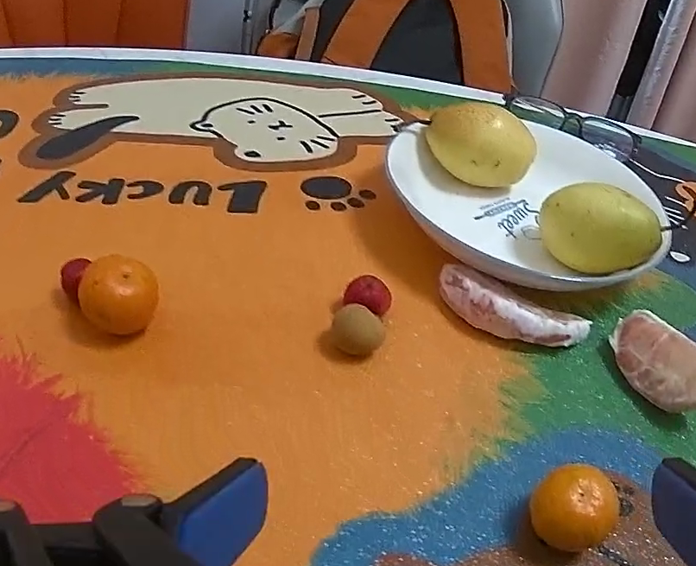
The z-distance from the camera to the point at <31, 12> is 979 mm.
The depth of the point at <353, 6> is 840 mm.
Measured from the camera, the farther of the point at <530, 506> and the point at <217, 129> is the point at <217, 129>.
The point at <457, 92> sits 633 mm from the camera.
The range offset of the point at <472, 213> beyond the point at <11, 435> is 171 mm.
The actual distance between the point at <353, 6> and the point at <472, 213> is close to 522 mm.
